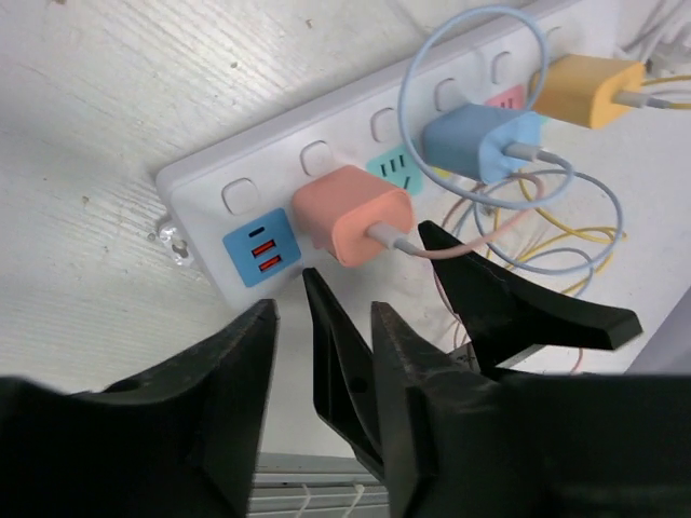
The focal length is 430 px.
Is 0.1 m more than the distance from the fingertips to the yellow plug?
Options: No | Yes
No
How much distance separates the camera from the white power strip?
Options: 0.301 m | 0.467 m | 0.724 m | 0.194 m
0.194 m
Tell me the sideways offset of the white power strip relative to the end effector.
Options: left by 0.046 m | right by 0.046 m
left by 0.046 m
